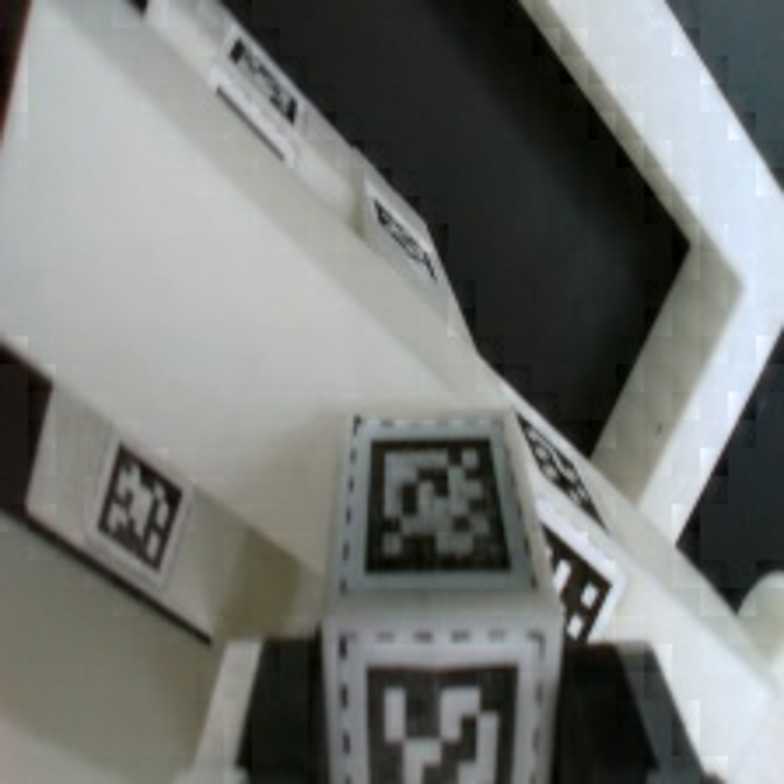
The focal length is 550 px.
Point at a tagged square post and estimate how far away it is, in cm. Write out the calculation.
Position in the image: (439, 596)
Opposite edges: (337, 596), (554, 596)
Size in the image = 554 - 337 = 217 px
Physical size: about 2.7 cm
Distance = focal length * physical size / size in the image = 550 * 2.7 / 217 = 6.8 cm
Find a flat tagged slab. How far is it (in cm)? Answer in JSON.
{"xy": [141, 386], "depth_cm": 9.2}
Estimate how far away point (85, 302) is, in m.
0.088
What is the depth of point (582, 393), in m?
0.219
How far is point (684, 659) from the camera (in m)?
0.124
